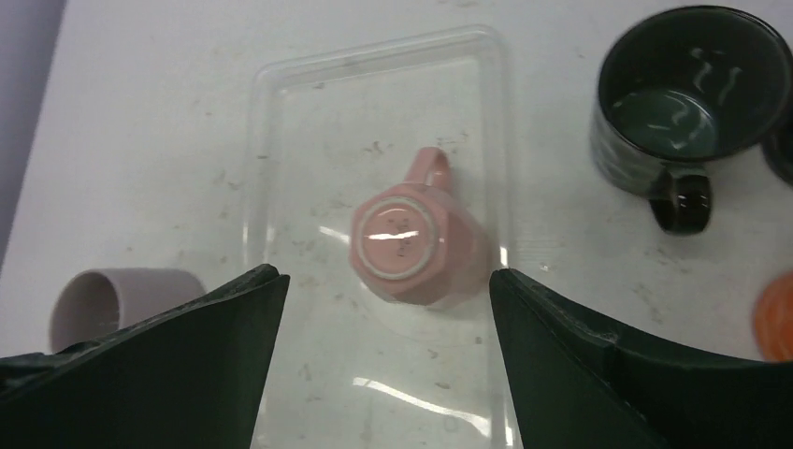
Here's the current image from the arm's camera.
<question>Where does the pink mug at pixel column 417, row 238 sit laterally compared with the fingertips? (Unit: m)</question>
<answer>right by 0.016 m</answer>
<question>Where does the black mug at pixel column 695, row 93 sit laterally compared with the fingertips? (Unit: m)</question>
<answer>right by 0.211 m</answer>
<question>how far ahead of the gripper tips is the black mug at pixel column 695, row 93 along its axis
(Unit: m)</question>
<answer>0.164 m</answer>
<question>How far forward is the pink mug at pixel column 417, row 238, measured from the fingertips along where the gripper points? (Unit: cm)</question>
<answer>5.6 cm</answer>
